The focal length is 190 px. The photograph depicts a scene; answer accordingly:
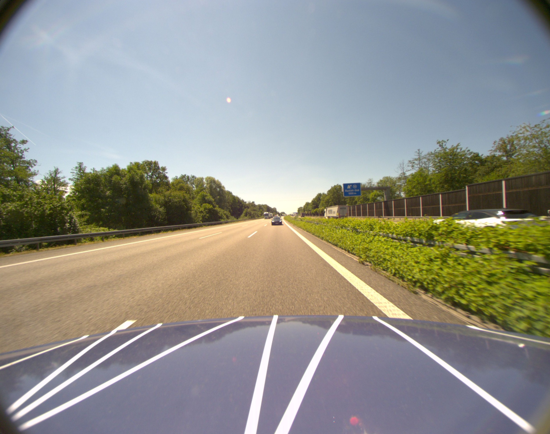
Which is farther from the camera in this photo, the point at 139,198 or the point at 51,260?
the point at 139,198

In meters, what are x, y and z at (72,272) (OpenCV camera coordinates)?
(-6.73, 1.76, 6.37)

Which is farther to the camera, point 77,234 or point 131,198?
point 131,198

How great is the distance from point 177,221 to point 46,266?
23.9 m

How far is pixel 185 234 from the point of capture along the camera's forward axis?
2060 centimetres

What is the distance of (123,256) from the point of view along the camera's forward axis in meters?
8.97

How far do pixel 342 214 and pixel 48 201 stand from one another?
48399 mm

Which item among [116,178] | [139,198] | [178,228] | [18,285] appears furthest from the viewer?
[178,228]

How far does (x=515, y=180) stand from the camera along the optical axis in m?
19.8

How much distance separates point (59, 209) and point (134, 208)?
21.5 ft

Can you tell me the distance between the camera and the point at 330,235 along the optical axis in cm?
1115

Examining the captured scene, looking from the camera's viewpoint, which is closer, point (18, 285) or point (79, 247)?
point (18, 285)

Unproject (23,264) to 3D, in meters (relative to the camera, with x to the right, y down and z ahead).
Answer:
(-10.25, 1.85, 7.82)

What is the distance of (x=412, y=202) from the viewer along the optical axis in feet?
116

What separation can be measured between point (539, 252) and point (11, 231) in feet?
74.8

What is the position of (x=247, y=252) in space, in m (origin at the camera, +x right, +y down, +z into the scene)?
(-1.37, 1.58, 9.16)

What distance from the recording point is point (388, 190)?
4418 centimetres

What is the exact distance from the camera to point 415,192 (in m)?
35.6

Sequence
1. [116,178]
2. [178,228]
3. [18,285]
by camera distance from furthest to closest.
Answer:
[178,228], [116,178], [18,285]

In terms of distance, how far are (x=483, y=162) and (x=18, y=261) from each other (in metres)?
60.6

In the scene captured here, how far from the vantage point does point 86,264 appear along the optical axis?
297 inches

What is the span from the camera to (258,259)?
7545mm

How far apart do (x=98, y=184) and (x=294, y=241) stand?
78.1ft
